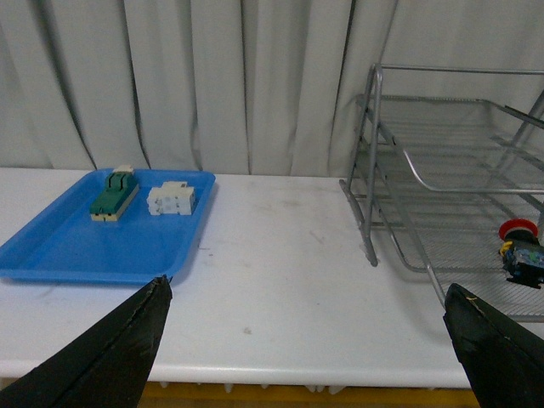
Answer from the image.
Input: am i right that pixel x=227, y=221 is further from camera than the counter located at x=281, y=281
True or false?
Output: true
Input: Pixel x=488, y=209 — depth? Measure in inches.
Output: 24.7 inches
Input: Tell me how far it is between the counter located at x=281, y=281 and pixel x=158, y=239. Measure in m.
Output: 0.224 meters
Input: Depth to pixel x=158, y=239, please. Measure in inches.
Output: 22.2 inches
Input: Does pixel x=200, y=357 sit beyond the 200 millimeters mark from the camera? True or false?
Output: true
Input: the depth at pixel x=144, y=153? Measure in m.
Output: 0.754 meters
